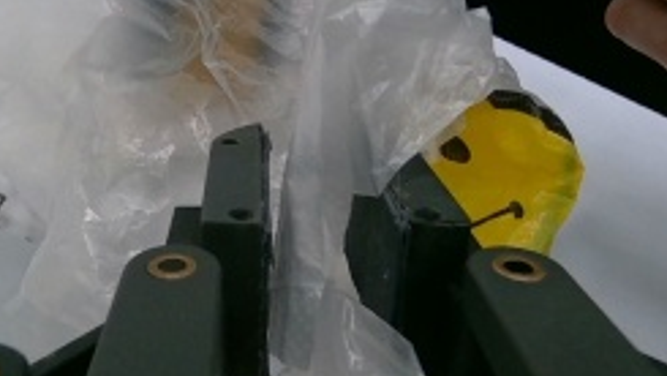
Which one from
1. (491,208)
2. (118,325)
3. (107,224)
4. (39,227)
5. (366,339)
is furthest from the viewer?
(491,208)

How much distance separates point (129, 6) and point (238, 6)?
0.027 m

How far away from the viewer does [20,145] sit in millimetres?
144

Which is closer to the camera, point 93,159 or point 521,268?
point 521,268

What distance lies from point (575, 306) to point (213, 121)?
0.080 meters

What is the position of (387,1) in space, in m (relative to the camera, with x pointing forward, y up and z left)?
(0.099, 0.031, -0.009)

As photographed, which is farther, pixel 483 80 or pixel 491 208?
pixel 491 208

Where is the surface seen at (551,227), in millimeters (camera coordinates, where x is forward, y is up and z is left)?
(182, -11, -62)

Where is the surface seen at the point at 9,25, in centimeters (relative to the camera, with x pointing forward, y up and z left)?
(13.4, 4.0, 8.0)

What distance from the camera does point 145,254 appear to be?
7.4cm

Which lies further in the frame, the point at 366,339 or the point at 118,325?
the point at 366,339

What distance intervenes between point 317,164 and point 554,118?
0.368 feet

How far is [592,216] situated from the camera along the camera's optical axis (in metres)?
0.255

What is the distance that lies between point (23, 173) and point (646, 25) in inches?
7.35

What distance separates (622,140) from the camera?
0.315 m

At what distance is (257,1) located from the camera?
116 millimetres

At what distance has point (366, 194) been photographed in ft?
0.310

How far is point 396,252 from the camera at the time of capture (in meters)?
0.085

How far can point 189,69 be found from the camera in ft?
0.407

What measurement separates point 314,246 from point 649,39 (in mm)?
152

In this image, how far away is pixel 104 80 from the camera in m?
0.131

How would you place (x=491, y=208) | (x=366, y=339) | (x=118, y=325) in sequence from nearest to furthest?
(x=118, y=325)
(x=366, y=339)
(x=491, y=208)

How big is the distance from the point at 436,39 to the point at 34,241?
124mm
